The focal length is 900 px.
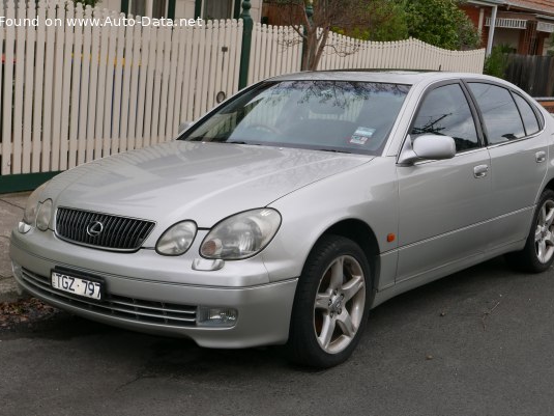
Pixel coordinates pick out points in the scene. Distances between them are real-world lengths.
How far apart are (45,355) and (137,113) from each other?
5.16 meters

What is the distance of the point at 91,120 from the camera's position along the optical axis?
30.0ft

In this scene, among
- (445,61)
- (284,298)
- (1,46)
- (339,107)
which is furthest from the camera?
(445,61)

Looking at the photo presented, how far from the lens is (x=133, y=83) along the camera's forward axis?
31.4 ft

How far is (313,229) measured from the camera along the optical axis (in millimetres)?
4533

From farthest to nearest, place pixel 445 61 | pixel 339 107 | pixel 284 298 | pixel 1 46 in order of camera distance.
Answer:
pixel 445 61, pixel 1 46, pixel 339 107, pixel 284 298

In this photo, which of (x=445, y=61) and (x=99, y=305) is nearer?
(x=99, y=305)

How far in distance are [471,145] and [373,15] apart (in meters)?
5.44

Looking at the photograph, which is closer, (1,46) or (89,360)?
(89,360)

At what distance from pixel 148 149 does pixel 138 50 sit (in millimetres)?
4013

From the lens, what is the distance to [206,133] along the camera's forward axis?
6.10m

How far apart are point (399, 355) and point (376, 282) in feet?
1.43

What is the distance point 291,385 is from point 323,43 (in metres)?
5.50

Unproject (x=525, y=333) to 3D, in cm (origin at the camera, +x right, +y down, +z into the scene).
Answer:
(157, 79, 565)

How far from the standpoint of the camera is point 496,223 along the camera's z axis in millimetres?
6285

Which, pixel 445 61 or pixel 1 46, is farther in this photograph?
pixel 445 61

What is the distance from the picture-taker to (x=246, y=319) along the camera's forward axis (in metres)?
4.31

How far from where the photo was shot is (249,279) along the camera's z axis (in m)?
4.26

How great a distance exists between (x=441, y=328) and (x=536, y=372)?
87 centimetres

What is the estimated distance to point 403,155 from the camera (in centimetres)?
534

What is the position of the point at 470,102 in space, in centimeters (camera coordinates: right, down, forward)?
(137, -75, 630)

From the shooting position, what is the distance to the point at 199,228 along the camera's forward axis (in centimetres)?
438

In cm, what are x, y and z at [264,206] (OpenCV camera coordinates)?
(-6, -1, 447)
